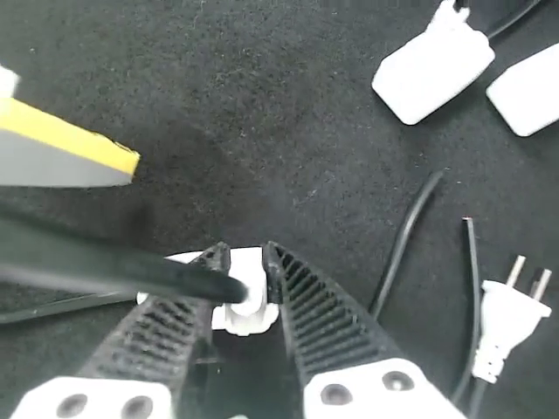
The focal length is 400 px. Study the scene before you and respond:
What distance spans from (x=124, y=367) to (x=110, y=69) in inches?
6.14

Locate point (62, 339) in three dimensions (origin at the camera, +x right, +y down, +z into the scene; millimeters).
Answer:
(-86, 55, 163)

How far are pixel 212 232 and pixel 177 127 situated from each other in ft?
0.172

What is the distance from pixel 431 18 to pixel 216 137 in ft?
0.414

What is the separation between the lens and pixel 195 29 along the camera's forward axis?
0.654 ft

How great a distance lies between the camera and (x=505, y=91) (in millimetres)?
182

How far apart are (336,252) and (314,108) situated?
0.069 meters

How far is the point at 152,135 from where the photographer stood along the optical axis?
18.4 centimetres

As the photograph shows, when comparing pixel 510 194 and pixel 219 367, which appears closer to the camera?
pixel 219 367

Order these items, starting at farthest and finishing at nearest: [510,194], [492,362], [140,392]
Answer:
[510,194] → [492,362] → [140,392]

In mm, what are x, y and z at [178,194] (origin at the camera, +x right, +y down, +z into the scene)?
(-43, -4, 178)

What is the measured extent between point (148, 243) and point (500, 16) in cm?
20.8

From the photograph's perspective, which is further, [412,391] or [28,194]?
[28,194]

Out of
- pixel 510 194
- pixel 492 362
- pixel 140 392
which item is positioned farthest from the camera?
pixel 510 194

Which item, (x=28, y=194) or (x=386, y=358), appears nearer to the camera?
(x=386, y=358)

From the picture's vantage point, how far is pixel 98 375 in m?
0.079

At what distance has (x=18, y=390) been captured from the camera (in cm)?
15.8

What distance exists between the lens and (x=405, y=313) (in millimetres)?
167

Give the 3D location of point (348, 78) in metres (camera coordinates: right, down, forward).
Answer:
(0.036, -0.061, 0.194)

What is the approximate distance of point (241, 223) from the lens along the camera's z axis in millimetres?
175

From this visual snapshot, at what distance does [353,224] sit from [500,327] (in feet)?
0.234

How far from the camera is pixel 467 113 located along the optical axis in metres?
0.190

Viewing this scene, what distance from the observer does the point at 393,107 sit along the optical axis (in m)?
0.185
